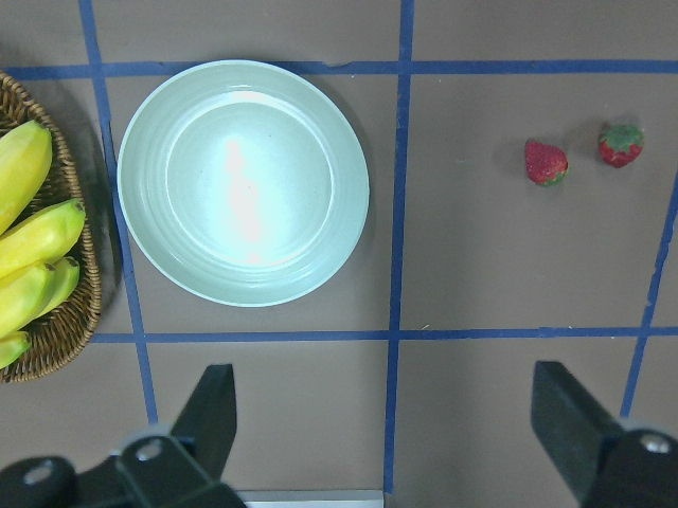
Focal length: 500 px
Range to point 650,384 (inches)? 19.4 in.
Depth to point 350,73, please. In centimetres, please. 38.5 cm.
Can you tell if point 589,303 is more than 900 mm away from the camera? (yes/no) No.
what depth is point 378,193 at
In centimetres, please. 41.9 cm.
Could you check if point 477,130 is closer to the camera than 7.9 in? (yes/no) No.
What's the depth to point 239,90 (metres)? 0.377 m.
